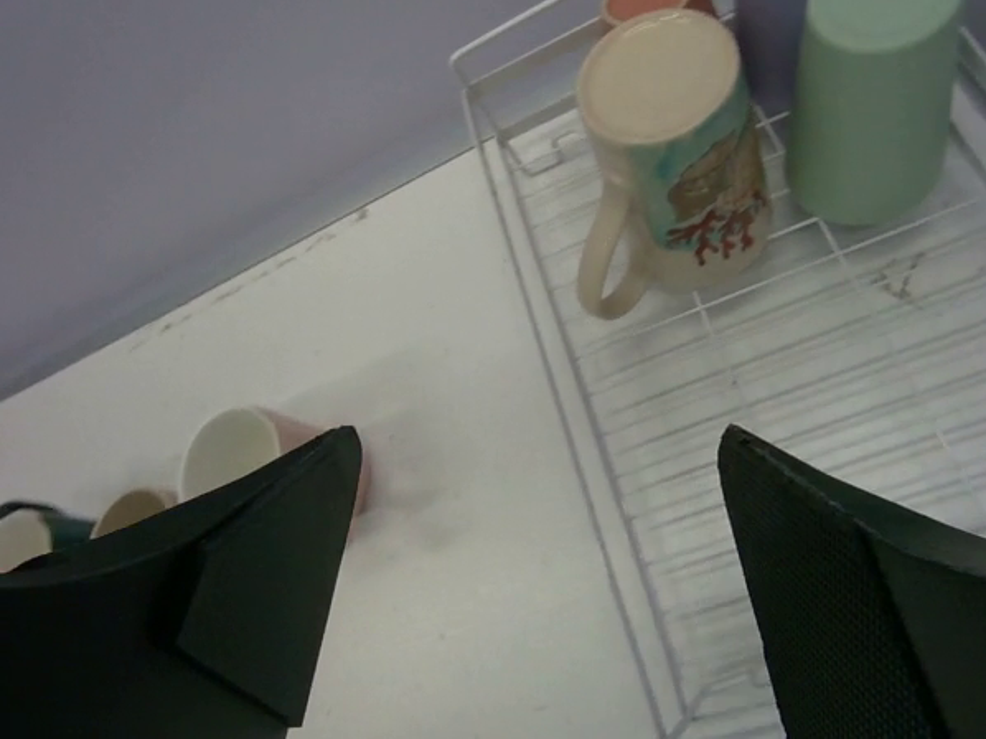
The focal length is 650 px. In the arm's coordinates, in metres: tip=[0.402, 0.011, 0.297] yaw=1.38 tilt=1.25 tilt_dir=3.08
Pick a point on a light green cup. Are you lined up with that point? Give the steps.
Light green cup: at (884, 9)
Going straight down, the gripper lands at: (705, 531)
Offset right in the picture ≈ 0.115 m
Offset up in the picture ≈ 0.195 m
Picture right, in the arm's axes = (cos(yaw), sin(yaw)) = (cos(1.38), sin(1.38)) = (0.190, 0.982)
Picture up, in the arm's axes = (-sin(yaw), cos(yaw)) = (-0.982, 0.190)
Move = offset right * picture right + offset up * picture up = 0.115 * (0.190, 0.982) + 0.195 * (-0.982, 0.190) = (-0.170, 0.150) m
New position = tip + move = (0.402, 0.011) + (-0.170, 0.150) = (0.232, 0.161) m
Length of the move = sqrt((-0.170)^2 + 0.150^2) = 0.227 m
Lined up (within 0.02 m)? 0.227 >= 0.02, so no
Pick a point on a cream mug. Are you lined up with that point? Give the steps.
Cream mug: at (662, 88)
Going straight down, the gripper lands at: (705, 531)
Offset right in the picture ≈ 0.021 m, ignoring height (the point only appears left of the landing spot because of the viewpoint)
Offset up in the picture ≈ 0.174 m
Picture right, in the arm's axes = (cos(yaw), sin(yaw)) = (cos(1.38), sin(1.38)) = (0.190, 0.982)
Picture up, in the arm's axes = (-sin(yaw), cos(yaw)) = (-0.982, 0.190)
Move = offset right * picture right + offset up * picture up = 0.021 * (0.190, 0.982) + 0.174 * (-0.982, 0.190) = (-0.167, 0.054) m
New position = tip + move = (0.402, 0.011) + (-0.167, 0.054) = (0.235, 0.065) m
Length of the move = sqrt((-0.167)^2 + 0.054^2) = 0.176 m
Lined up (within 0.02 m)? 0.176 >= 0.02, so no
